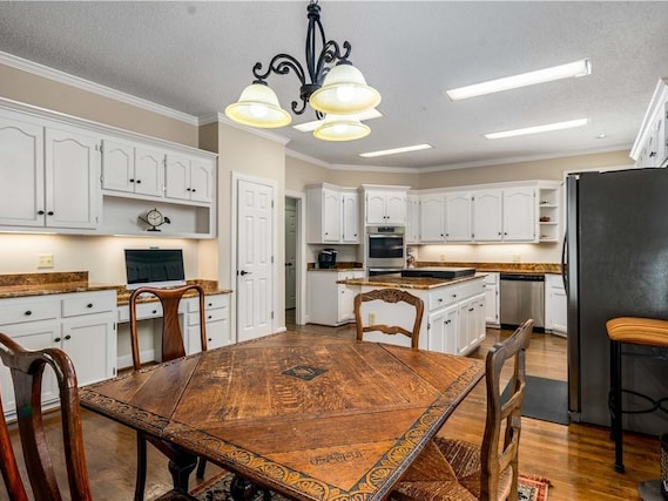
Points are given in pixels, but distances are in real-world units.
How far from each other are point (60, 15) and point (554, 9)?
3.23m

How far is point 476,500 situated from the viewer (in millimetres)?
1194

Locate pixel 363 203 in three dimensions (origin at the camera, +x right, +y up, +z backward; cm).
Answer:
(51, 81, -666)

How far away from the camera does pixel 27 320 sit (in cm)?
277

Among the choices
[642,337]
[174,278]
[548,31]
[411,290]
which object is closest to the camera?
[642,337]

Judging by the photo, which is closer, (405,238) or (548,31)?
(548,31)

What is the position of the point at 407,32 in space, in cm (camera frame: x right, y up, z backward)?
(52, 154, -270)

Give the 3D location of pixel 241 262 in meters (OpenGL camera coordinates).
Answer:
(-1.11, -0.14, -4.66)

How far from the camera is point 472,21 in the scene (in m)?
2.56

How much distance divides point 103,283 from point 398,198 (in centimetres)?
461

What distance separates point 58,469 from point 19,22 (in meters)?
2.87

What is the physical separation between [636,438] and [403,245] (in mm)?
4427

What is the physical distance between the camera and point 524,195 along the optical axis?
6.00 m

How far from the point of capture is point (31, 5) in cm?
249

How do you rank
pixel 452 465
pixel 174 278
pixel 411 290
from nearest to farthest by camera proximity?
1. pixel 452 465
2. pixel 411 290
3. pixel 174 278

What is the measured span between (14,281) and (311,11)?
315cm

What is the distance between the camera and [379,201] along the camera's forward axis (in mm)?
6635

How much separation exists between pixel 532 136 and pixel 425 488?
16.9 feet

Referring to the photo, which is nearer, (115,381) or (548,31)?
(115,381)

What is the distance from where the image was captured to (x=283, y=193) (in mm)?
5318

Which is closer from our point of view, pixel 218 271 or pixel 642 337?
pixel 642 337

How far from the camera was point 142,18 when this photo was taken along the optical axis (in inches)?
103

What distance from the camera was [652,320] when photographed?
226 centimetres
